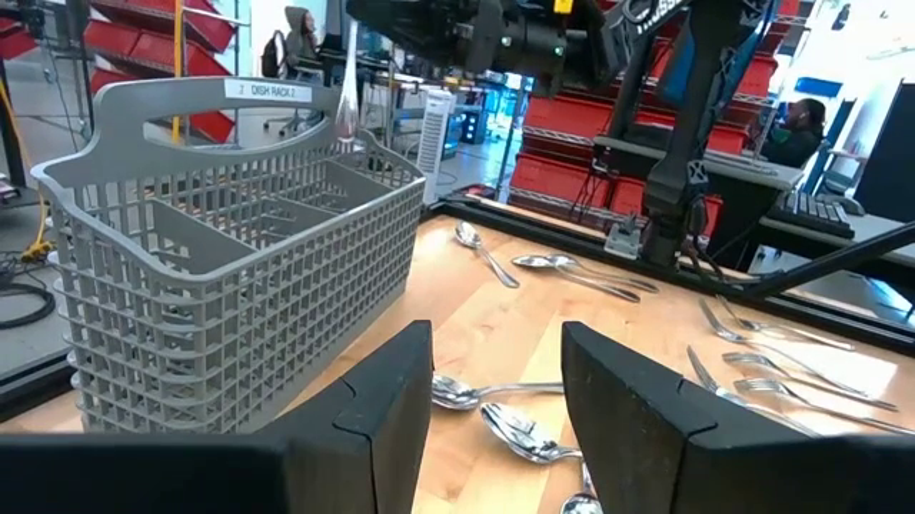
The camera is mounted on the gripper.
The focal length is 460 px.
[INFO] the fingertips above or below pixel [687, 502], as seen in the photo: Above.
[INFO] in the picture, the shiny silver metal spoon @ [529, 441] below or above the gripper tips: Below.
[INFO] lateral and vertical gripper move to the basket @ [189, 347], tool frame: Left: 15.0 cm, then down: 6.7 cm.
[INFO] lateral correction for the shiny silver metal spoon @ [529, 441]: Right.
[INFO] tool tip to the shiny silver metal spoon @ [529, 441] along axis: 16.9 cm.
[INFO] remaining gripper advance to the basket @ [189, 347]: 11.0 cm.
